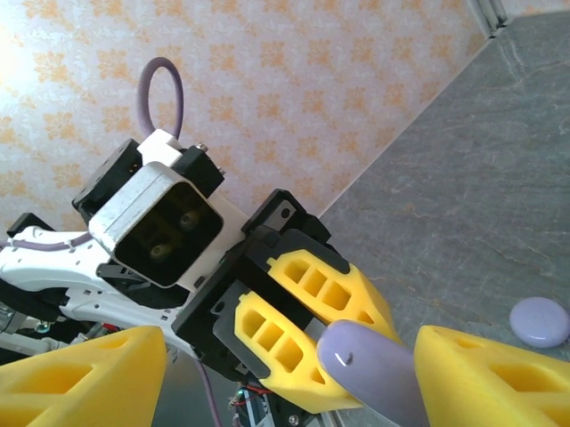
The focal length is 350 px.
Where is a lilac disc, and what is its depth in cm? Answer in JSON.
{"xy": [539, 319], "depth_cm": 33.2}
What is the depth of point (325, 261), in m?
0.156
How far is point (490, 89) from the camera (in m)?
0.607
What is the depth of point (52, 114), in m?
0.595
